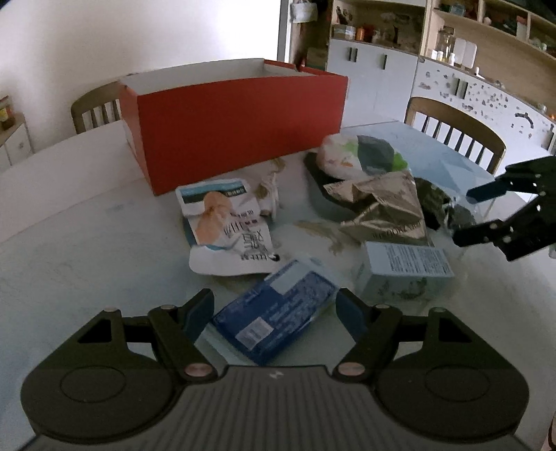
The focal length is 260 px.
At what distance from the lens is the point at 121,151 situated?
341 millimetres

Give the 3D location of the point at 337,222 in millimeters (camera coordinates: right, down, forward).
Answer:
(59, -8, 235)

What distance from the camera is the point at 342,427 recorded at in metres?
0.039

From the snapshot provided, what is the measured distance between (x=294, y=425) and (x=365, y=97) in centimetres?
250.8

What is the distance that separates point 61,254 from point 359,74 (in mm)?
2491

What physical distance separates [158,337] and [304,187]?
0.745 ft

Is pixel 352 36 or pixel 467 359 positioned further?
pixel 352 36

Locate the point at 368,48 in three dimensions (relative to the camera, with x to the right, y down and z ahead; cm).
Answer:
(83.4, -159.1, 174.7)

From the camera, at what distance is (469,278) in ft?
0.607

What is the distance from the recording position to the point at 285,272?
0.170m

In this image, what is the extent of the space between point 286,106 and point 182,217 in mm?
173

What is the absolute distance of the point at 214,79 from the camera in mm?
395

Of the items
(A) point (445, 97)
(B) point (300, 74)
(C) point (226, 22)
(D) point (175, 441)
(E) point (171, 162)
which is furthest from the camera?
(A) point (445, 97)

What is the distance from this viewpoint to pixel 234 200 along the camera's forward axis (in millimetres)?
236

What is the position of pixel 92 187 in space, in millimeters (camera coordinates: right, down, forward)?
(-225, -55, 265)

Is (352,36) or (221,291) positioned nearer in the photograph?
(221,291)

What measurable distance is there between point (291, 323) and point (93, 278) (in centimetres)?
15.7

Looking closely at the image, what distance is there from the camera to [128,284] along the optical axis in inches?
6.65

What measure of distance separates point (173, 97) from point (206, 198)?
98 millimetres

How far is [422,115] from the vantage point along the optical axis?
1.659m

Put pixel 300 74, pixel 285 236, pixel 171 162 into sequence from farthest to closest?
pixel 300 74, pixel 171 162, pixel 285 236

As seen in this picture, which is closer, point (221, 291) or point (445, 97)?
point (221, 291)

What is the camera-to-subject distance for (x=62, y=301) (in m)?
0.148
